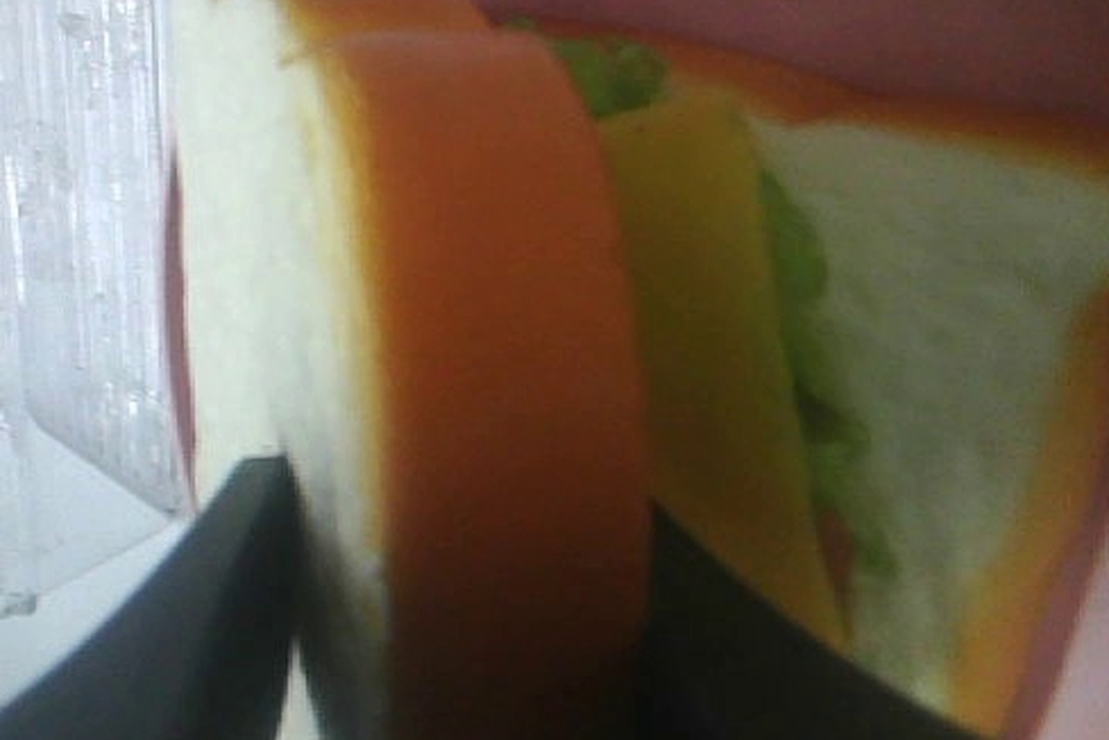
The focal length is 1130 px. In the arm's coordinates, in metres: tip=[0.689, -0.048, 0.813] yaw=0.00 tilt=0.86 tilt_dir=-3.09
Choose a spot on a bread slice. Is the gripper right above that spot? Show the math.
Bread slice: at (407, 275)
Spot straight below the gripper: (764, 331)
Gap right in the picture ≈ 0.022 m, after correcting for the viewing angle (in raw pixels, the point is left of the landing spot)
Gap up in the picture ≈ 0.044 m
Picture right, in the arm's axes = (cos(yaw), sin(yaw)) = (cos(0.00), sin(0.00)) = (1.000, 0.000)
Picture up, in the arm's axes = (-sin(yaw), cos(yaw)) = (0.000, 1.000)
Move = gap right × picture right + gap up × picture up = 0.022 × (1.000, 0.000) + 0.044 × (0.000, 1.000) = (0.022, 0.044) m
New position = tip + move = (0.689, -0.048) + (0.022, 0.044) = (0.711, -0.004) m
Length of the move = √(0.022² + 0.044²) = 0.049 m
Lined up (within 0.02 m)? 0.049 ≥ 0.02, so no
